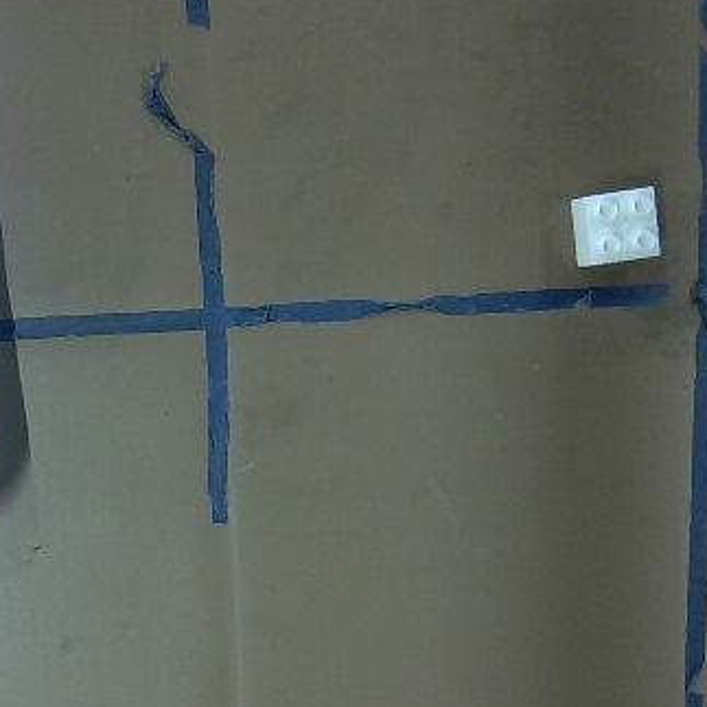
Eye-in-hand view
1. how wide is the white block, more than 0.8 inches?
yes
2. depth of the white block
around 18.2 inches
